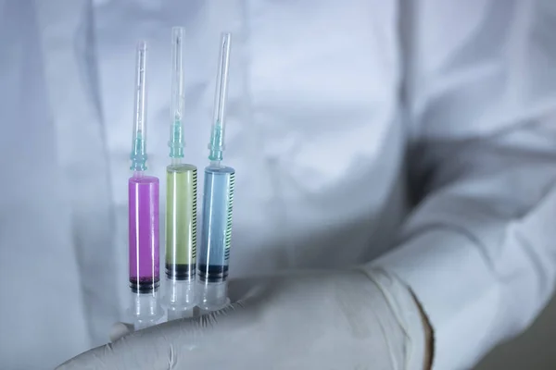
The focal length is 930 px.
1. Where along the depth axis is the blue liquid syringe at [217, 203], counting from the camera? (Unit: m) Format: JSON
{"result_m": 0.409}
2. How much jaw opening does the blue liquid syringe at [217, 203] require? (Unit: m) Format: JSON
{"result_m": 0.012}
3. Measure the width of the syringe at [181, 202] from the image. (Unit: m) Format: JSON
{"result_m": 0.012}
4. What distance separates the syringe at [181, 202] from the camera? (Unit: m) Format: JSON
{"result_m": 0.403}
